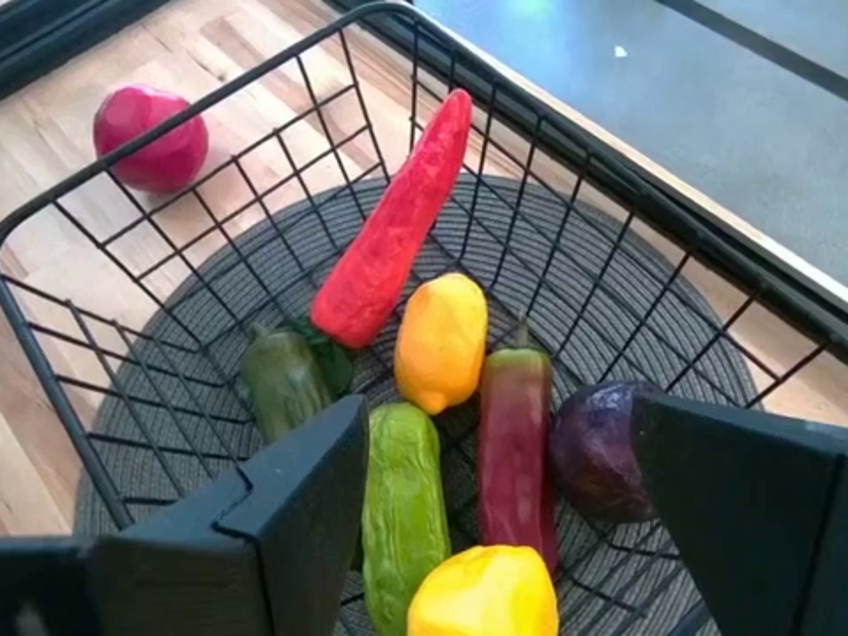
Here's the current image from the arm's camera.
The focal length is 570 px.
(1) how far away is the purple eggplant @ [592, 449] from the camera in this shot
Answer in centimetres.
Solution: 24.9 cm
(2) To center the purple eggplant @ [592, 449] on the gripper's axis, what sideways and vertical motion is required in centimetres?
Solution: Right 5.1 cm, down 8.4 cm
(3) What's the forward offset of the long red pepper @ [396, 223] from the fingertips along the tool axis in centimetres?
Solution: 19.2 cm
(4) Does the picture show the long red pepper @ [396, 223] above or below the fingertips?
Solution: Above
